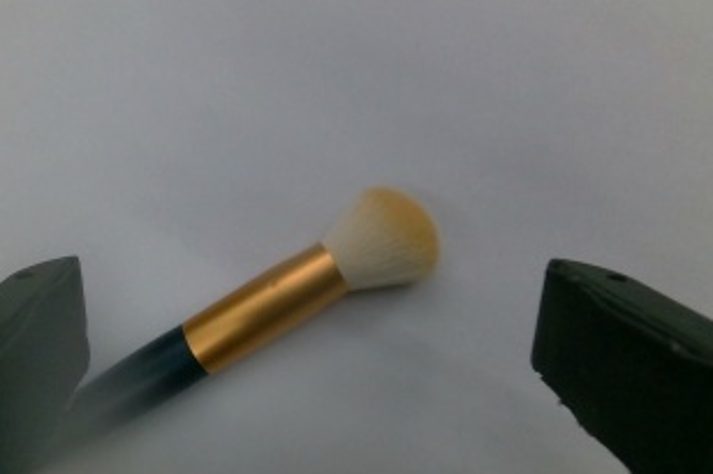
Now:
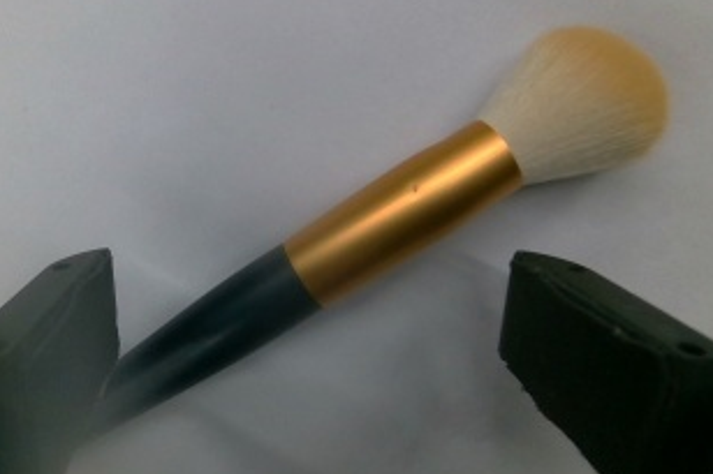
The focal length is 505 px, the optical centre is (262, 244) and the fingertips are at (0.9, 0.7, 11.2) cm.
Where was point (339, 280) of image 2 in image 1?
[221, 351]
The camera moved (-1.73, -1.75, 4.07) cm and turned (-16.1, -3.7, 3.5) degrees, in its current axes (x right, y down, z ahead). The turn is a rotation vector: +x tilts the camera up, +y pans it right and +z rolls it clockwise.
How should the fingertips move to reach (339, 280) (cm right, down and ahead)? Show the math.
Same point in image 1: (221, 351)
Lens distortion: small
Corrected for the turn = (221, 351) rotated by (16.1, 3.7, -3.5) degrees = (257, 209)
Shift in x = 257 - 339 = -82 px
Pixels from centre = 257 - 262 = -5 px
Depth = (focal length * move right - pixels from centre * move ahead) / shift = (505 * (-1.73) - (-5) * 4.07) / (-82) = (-873.65 - (-20.35)) / (-82) = -853.3 / (-82) = 10.4 cm
Right of the camera = (x - centre x) * depth / focal length = (339 - 262) * 10.4 / 505 = 1.6 cm
Down from the camera = (y - centre y) * depth / focal length = (280 - 244) * 10.4 / 505 = 0.7 cm
From the fingertips = (right, down, depth) - fingertips = (1.6, 0.7, 10.4) - (0.9, 0.7, 11.2) = (0.7, 0.0, -0.8) cm
Would closing now pinch that exact spot? yes
